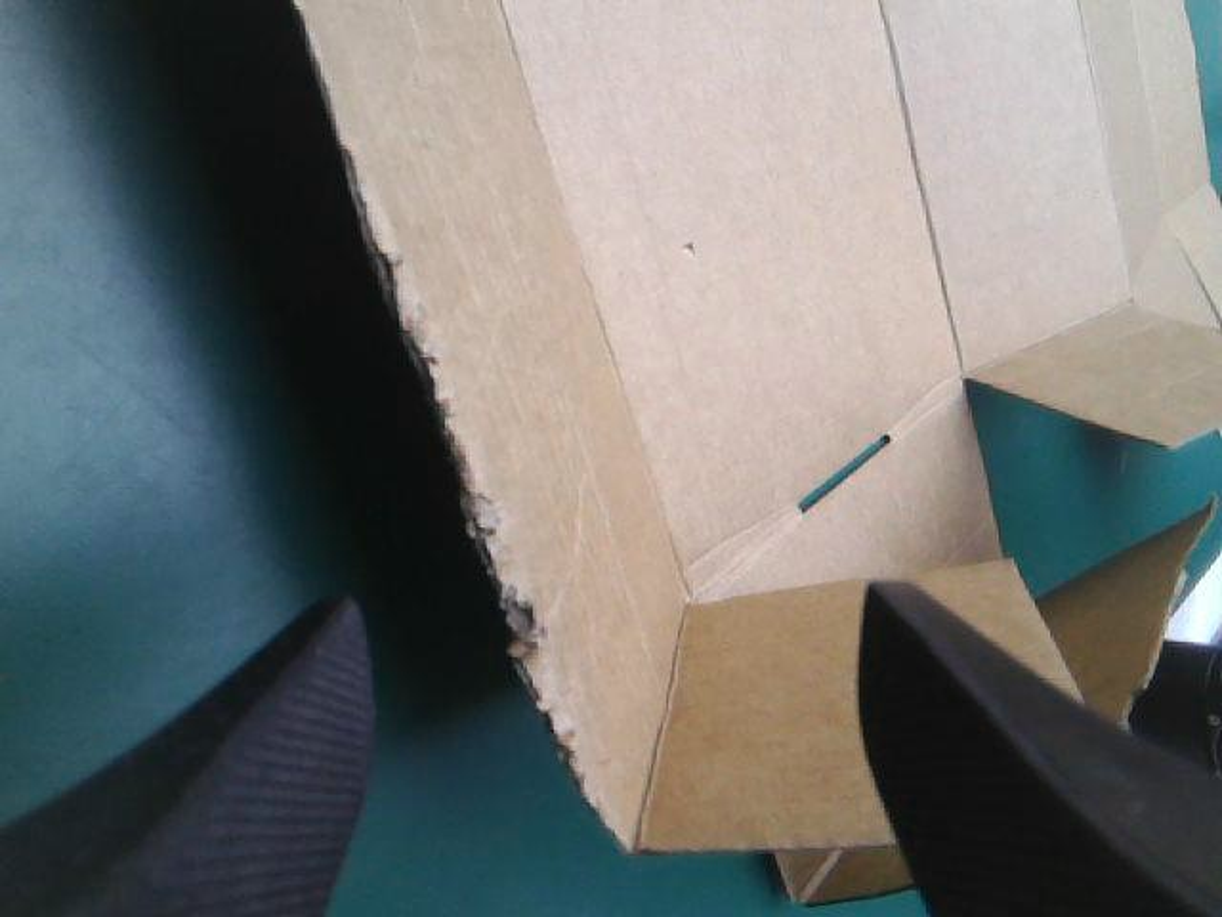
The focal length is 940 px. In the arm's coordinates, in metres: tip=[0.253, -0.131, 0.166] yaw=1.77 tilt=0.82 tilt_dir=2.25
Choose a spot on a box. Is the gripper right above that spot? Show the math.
Box: pixel (707, 249)
Going straight down, the gripper lands at: (280, 571)
Gap right in the image ≈ 0.133 m
Gap up in the image ≈ 0.075 m
Image right, in the arm's axes = (cos(yaw), sin(yaw)) = (cos(1.77), sin(1.77)) = (-0.198, 0.980)
Image up, in the arm's axes = (-sin(yaw), cos(yaw)) = (-0.980, -0.198)
Move = gap right × image right + gap up × image up = 0.133 × (-0.198, 0.980) + 0.075 × (-0.980, -0.198) = (-0.100, 0.115) m
Target = tip + move = (0.253, -0.131) + (-0.100, 0.115) = (0.153, -0.016) m
Length of the move = √((-0.100)² + 0.115²) = 0.152 m
Lined up (within 0.02 m)? 0.152 ≥ 0.02, so no
